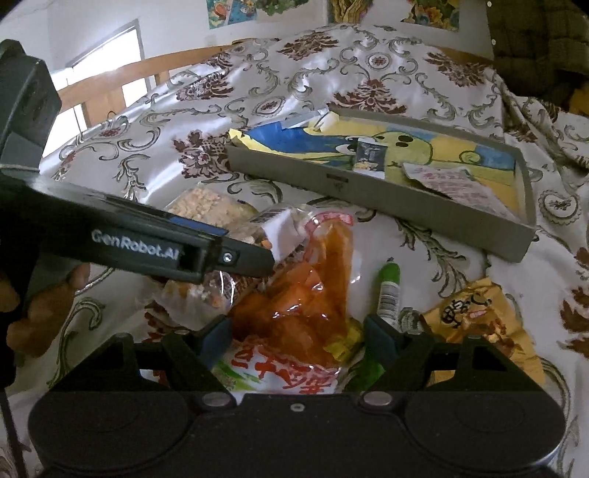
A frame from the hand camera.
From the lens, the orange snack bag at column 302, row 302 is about 154 mm away.
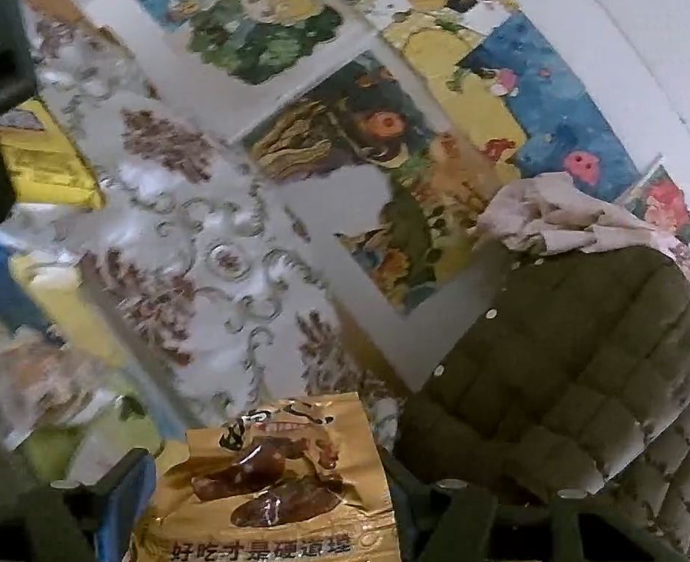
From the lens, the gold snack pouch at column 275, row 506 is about 118 mm away.
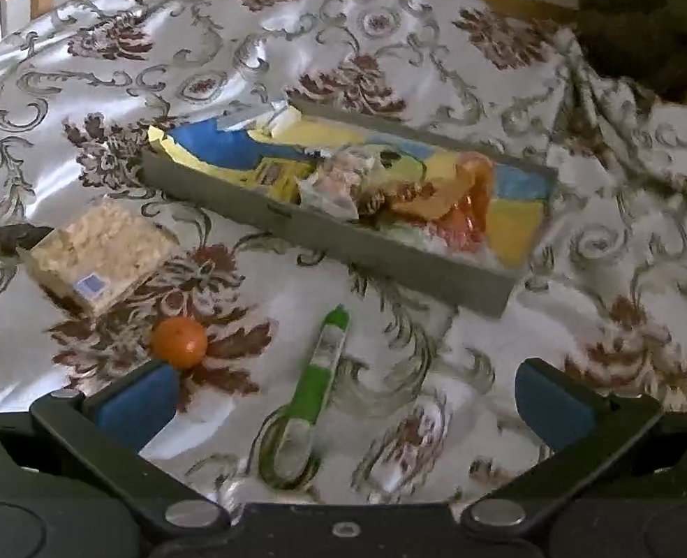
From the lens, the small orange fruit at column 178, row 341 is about 303 mm away.
